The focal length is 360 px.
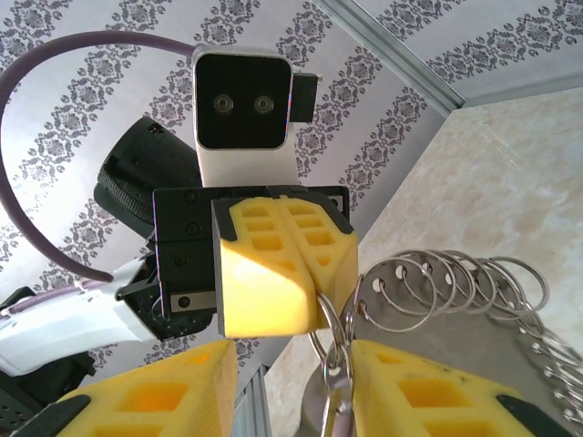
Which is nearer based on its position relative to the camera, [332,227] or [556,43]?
[332,227]

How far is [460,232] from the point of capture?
20.06 inches

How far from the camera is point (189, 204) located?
0.16 meters

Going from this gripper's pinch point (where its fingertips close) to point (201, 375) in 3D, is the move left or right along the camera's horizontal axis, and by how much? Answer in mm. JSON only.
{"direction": "left", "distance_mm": 19}

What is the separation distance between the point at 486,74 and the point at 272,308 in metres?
0.70

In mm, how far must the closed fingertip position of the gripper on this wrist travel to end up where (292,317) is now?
14

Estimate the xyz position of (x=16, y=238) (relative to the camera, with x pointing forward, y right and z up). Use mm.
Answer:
(702, -545, -33)

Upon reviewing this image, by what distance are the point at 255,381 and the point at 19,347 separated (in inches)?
22.58

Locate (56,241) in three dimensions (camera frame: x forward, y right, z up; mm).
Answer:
(716, -473, -39)

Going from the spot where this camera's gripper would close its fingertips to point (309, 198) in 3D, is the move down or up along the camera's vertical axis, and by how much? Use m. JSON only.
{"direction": "up", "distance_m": 0.046}

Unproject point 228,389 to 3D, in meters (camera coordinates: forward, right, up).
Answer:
(0.085, -0.015, -0.040)

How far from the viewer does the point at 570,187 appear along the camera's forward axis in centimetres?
39.4

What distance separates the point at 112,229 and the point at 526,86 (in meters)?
0.80

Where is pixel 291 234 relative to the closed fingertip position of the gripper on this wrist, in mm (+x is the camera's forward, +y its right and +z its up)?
(36, -1, 31)

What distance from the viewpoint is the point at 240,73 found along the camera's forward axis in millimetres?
155

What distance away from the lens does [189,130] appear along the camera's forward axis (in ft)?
2.36

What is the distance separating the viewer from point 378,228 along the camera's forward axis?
0.73m

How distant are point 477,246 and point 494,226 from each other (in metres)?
0.03

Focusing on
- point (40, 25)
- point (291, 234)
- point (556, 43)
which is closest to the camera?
point (291, 234)

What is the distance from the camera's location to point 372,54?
2.449 ft

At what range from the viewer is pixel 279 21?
0.70 meters

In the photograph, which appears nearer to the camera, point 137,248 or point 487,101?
point 487,101

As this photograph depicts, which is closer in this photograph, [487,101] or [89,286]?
[89,286]

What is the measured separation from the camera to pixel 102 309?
29.2 cm

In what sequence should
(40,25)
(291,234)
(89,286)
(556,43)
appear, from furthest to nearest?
(40,25) > (556,43) > (89,286) > (291,234)

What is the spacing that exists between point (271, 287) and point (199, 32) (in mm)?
715
